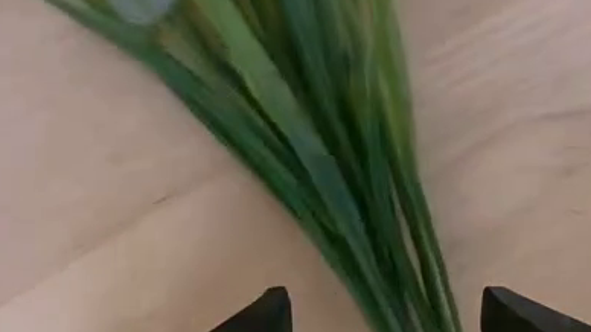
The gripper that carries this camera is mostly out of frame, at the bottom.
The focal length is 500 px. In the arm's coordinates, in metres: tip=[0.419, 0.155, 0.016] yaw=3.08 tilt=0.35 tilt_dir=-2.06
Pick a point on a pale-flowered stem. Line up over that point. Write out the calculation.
Pale-flowered stem: at (323, 180)
Going straight down, the gripper lands at: (376, 308)
Error right in the picture: about -0.014 m
Error up in the picture: about 0.030 m
Picture right, in the arm's axes = (cos(yaw), sin(yaw)) = (cos(3.08), sin(3.08)) = (-0.998, 0.062)
Picture up, in the arm's axes = (-sin(yaw), cos(yaw)) = (-0.062, -0.998)
Move = error right * picture right + error up * picture up = -0.014 * (-0.998, 0.062) + 0.030 * (-0.062, -0.998) = (0.012, -0.031) m
Goal = tip + move = (0.419, 0.155) + (0.012, -0.031) = (0.431, 0.124) m
Length of the move = sqrt(0.012^2 + (-0.031)^2) = 0.033 m
Lined up before the move (within 0.02 m)? 0.033 >= 0.02, so no
